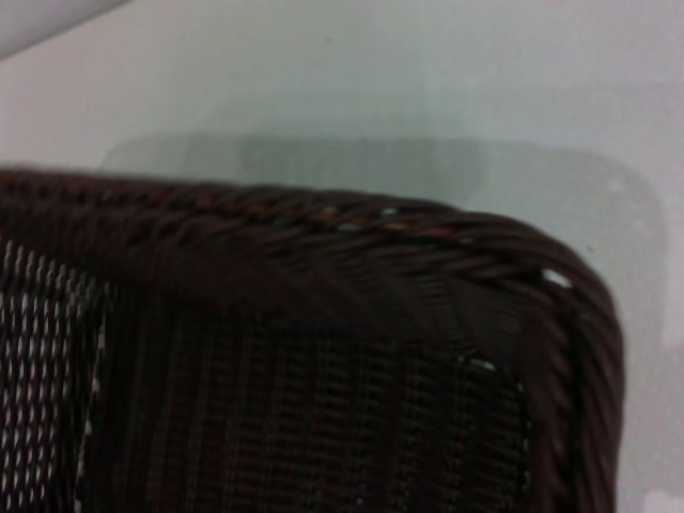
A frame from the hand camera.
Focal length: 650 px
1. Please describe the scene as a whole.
The photo is a dim, slightly blurry close view of a dark brown woven basket with a thick braided rim and a rounded corner. Its shaded interior shows a ribbed weave, and light passes through the openwork side at the left. A plain, pale grey surface with soft shadows lies beyond the rim.
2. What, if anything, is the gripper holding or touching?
No gripper is visible in the photo, so nothing can be seen being held or touched by one.
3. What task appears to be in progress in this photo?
No particular task is evident, as the photo shows only a close view of a dark woven container against a pale surface.
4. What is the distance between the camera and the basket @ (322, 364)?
29 cm.
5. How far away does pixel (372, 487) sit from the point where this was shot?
27 cm.
